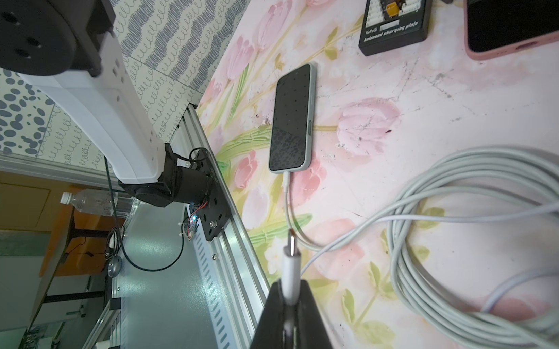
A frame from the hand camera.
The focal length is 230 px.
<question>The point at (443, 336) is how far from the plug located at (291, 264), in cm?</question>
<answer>Around 17.5 cm.</answer>
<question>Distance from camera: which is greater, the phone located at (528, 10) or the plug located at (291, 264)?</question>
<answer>The phone.</answer>
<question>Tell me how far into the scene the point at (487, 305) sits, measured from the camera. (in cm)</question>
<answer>Around 15.7 cm.</answer>
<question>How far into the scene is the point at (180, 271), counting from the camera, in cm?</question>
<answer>Around 47.9 cm.</answer>
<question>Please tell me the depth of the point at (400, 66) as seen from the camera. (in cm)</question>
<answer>Around 23.8 cm.</answer>
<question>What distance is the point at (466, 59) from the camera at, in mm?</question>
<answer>Around 196 mm.</answer>
